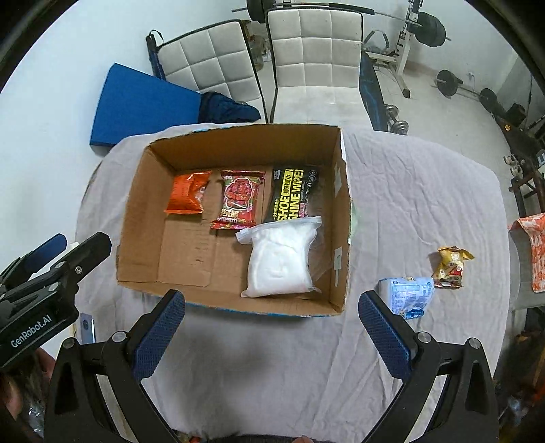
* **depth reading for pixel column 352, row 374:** 0.290 m
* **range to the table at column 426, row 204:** 0.346 m
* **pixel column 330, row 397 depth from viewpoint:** 0.282 m
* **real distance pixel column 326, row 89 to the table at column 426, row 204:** 0.850 m
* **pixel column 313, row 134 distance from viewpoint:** 0.306 m
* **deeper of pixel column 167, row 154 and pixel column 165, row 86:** pixel column 165, row 86
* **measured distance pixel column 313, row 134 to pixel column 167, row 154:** 0.289 m
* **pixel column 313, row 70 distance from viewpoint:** 0.797 m
